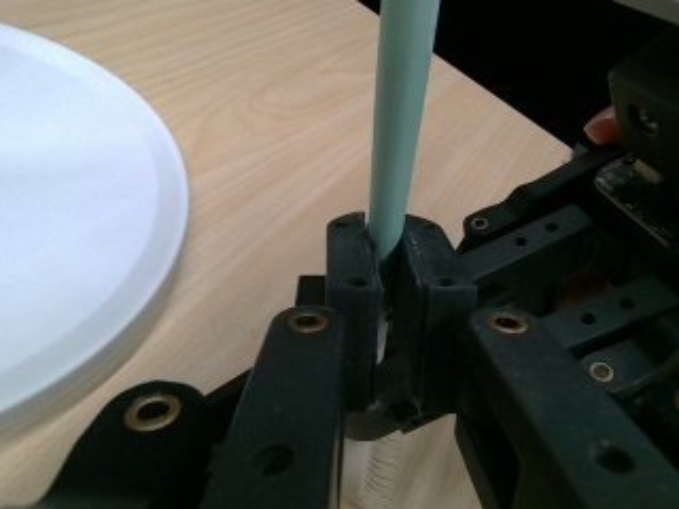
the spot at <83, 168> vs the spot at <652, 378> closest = the spot at <652, 378>
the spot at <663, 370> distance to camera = 10.2cm
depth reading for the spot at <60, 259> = 16.7cm
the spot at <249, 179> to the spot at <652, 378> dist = 19.4cm
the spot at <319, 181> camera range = 26.0cm
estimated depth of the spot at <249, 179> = 24.1cm
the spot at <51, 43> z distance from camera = 22.8cm
